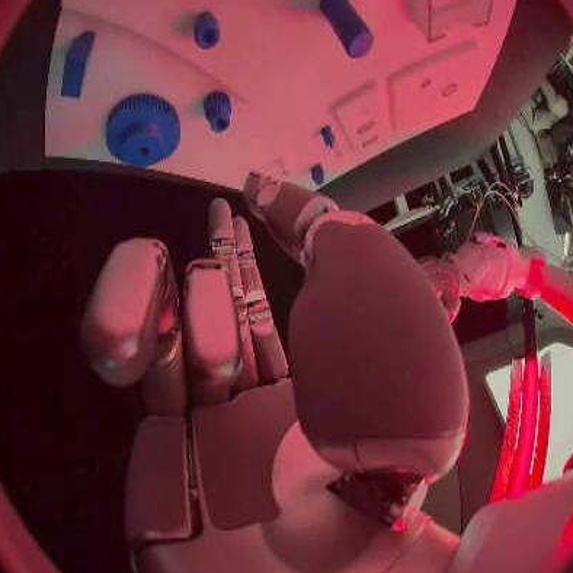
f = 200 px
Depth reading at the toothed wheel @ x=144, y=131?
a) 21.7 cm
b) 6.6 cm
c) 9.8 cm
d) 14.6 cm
c)
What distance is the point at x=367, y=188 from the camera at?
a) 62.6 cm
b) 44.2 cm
b)
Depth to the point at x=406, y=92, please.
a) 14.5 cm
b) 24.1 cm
a)
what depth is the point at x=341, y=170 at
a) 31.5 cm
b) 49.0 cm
a)
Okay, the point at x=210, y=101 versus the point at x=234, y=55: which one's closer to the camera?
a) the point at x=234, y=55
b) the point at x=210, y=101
a)
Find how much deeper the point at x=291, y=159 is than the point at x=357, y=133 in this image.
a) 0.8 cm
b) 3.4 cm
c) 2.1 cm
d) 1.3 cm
b)
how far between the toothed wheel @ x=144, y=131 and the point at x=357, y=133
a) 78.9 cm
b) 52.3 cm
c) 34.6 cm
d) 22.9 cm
d)
